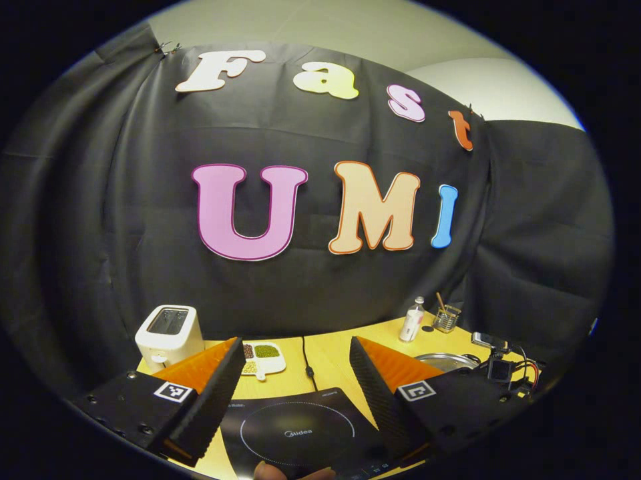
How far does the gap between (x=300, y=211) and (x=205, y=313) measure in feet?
1.424

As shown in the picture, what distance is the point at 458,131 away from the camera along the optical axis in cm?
74.8

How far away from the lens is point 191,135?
438 millimetres

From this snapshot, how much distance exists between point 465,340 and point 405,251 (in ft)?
1.546

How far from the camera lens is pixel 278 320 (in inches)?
24.08

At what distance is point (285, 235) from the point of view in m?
0.553

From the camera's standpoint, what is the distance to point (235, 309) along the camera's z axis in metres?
0.555

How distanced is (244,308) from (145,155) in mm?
593

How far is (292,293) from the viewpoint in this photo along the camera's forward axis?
60.3 centimetres

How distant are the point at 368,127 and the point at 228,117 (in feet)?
1.415

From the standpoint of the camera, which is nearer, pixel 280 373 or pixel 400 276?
pixel 280 373

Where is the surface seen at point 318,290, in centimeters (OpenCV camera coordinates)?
(-0.5, 17.3, 63.0)

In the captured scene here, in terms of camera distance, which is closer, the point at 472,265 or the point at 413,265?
the point at 413,265

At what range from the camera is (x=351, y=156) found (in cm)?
57.9

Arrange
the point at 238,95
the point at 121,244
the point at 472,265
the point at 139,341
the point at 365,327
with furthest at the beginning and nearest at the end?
the point at 472,265
the point at 365,327
the point at 238,95
the point at 121,244
the point at 139,341

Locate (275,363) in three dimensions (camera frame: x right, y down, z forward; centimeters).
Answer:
(-10.8, 36.5, 46.0)

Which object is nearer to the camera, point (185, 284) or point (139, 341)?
point (139, 341)

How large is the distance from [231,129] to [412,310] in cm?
81.5

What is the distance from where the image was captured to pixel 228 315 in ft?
1.811

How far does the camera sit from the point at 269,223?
537 millimetres

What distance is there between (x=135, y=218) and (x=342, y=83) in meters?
0.816

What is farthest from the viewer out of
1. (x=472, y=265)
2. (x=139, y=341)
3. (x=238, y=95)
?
(x=472, y=265)

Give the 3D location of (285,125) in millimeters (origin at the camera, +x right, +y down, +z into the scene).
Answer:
(-89, -364, 511)
